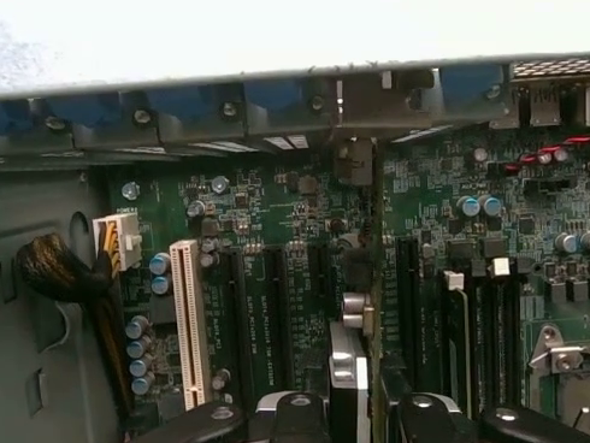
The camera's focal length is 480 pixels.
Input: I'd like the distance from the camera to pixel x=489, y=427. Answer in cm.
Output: 9 centimetres.
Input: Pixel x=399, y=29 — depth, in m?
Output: 0.07 metres.
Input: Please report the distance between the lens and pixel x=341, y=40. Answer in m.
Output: 0.07 metres.
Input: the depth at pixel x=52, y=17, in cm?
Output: 7 centimetres.
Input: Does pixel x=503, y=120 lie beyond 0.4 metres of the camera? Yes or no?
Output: No.
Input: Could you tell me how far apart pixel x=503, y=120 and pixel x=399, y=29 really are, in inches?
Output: 6 inches.
